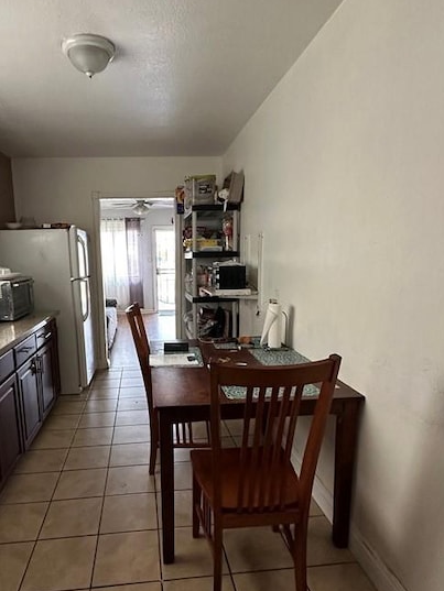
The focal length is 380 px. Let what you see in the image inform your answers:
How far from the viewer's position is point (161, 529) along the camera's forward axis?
1795 millimetres

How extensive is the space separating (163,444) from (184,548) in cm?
61

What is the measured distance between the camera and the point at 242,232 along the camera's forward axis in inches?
142

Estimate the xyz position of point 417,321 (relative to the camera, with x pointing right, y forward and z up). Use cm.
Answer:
(64, 136, -9)

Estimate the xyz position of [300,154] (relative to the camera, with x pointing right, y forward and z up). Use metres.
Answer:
(0.42, 2.27, 0.80)

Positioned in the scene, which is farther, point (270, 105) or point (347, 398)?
point (270, 105)

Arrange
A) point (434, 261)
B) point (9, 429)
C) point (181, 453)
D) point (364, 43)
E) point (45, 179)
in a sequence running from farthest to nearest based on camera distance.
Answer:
1. point (45, 179)
2. point (181, 453)
3. point (9, 429)
4. point (364, 43)
5. point (434, 261)

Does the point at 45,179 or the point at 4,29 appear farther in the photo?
the point at 45,179

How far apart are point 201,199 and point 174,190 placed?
730 millimetres

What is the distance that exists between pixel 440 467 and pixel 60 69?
2623 millimetres

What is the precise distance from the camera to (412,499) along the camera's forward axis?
1.39 m

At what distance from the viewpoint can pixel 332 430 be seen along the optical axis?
1968mm

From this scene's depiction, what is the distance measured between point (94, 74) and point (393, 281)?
1.90 m

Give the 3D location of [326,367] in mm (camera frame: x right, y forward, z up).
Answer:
(323, 1250, -234)

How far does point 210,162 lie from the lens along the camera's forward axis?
4.41 metres

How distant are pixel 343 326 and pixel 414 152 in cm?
77

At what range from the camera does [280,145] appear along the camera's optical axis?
258 centimetres

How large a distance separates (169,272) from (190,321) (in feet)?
15.2

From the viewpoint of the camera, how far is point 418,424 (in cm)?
137

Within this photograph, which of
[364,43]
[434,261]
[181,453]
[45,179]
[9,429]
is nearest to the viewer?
[434,261]

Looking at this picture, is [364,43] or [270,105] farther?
[270,105]

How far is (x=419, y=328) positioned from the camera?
1.35m

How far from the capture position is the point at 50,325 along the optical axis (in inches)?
125
